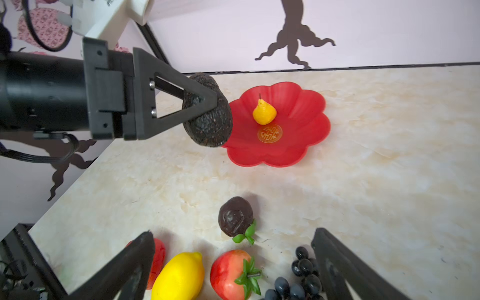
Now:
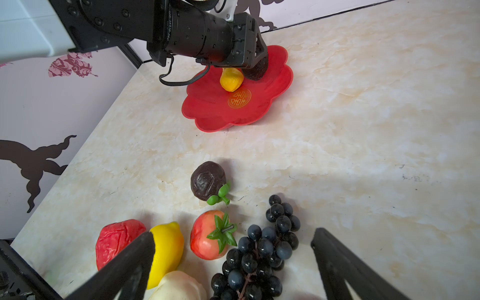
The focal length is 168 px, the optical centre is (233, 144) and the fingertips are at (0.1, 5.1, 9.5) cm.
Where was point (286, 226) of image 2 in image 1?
[316, 288]
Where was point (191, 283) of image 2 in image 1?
out of view
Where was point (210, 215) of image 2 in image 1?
[237, 257]
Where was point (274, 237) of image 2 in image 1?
[303, 297]
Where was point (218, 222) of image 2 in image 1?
[245, 266]
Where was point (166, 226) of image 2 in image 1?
[190, 256]
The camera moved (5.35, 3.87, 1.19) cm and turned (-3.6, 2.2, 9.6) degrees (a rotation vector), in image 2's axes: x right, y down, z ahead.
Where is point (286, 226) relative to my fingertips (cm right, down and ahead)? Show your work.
Match in image 1: (316, 288)
Lens distortion: small
Corrected for the turn = (316, 288) rotated by (3.6, -2.2, -9.6) degrees = (325, 254)
Parallax in x = 325 - 286 = 39 px
Pixels from centre = 325 - 233 = 92 px
Depth = (focal length * move right - pixels from centre * move ahead) / parallax = (168 * 5.35 - 92 * 1.19) / 39 = (898.8 - 109.48) / 39 = 789.32 / 39 = 20.2 cm
Right of the camera ≈ 6.3 cm
Down from the camera ≈ 9.2 cm
From the fingertips = (right, down, depth) - fingertips = (6.3, 9.2, 20.2) - (0.1, 5.1, 9.5) = (6.2, 4.1, 10.7) cm
Is that point where the fingertips would close? no
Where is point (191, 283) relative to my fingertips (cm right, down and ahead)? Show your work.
Match in image 1: out of view, so can't triangulate
Estimated depth ≈ 21.5 cm
Right of the camera ≈ -5.4 cm
Down from the camera ≈ 16.6 cm
From the fingertips = (right, down, depth) - fingertips = (-5.4, 16.6, 21.5) - (0.1, 5.1, 9.5) = (-5.5, 11.5, 12.0) cm
Is that point where the fingertips would close? no
